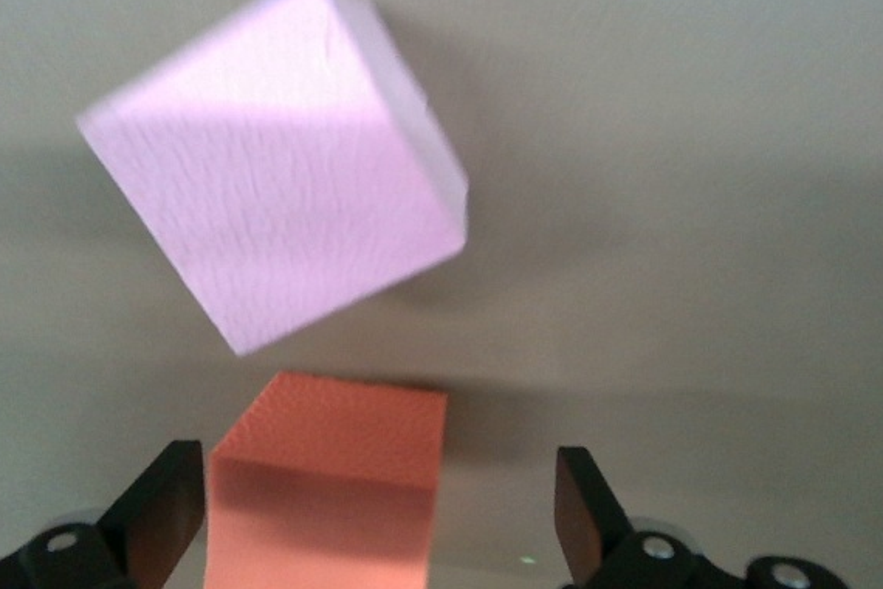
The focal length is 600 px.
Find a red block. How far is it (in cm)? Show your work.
Location: (330, 490)
Endpoints: (208, 492), (436, 502)
Size in the image = sqrt((436 - 208)**2 + (502 - 492)**2) = 228 px
Physical size ~ 5.7 cm
Depth = focal length * physical size / size in the image = 600 * 5.7 / 228 = 15.0 cm
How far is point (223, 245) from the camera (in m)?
0.124
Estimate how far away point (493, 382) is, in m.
0.199
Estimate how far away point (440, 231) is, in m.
0.119
